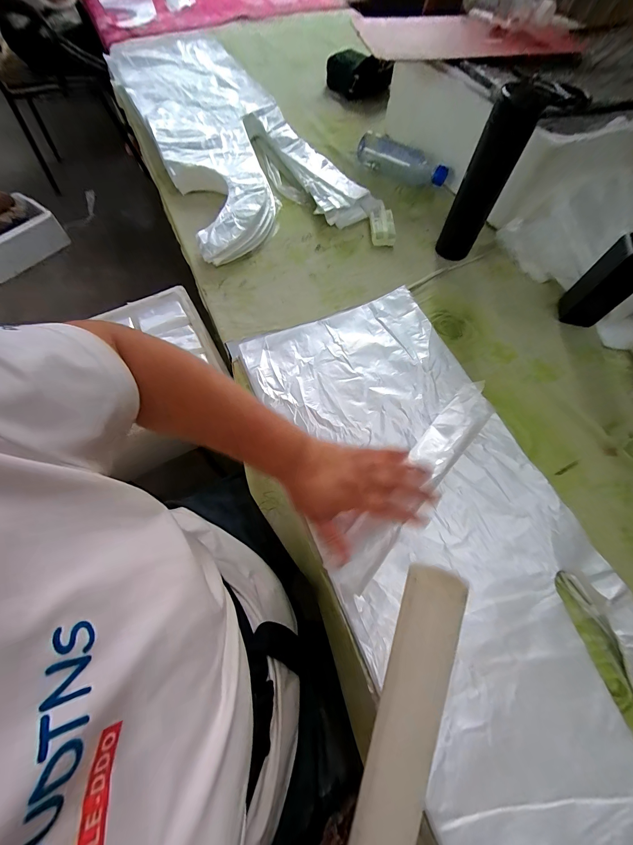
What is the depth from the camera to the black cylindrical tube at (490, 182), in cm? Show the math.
Edges: (530, 81), (448, 260)
Actual size across the view ≈ 32.2 cm
Size in pixels = sqrt((530 - 448)^2 + (260 - 81)^2) = 197 px
Focal length ≈ 300 px
Distance = focal length * actual size / size in pixels = 300 * 32.2 / 197 = 49.0 cm
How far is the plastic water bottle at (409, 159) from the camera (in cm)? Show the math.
Edges: (358, 143), (446, 181)
Actual size across the view ≈ 21.8 cm
Size in pixels = sqrt((446 - 358)^2 + (181 - 143)^2) = 96 px
Distance = focal length * actual size / size in pixels = 300 * 21.8 / 96 = 68.1 cm
